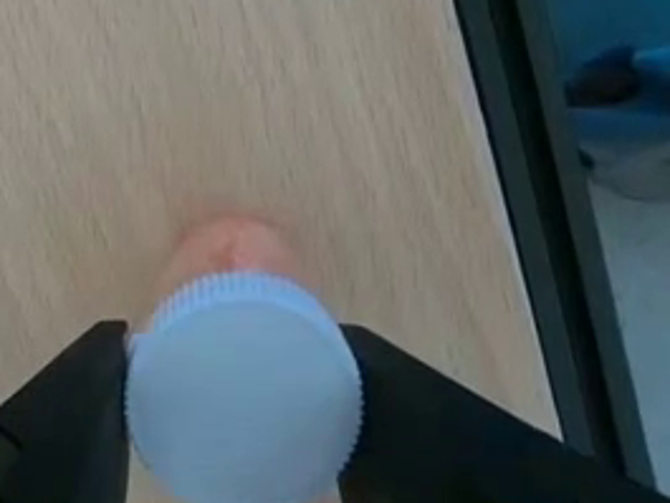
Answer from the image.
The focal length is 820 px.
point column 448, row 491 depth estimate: 8 cm
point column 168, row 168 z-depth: 15 cm
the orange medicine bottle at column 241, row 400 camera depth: 9 cm
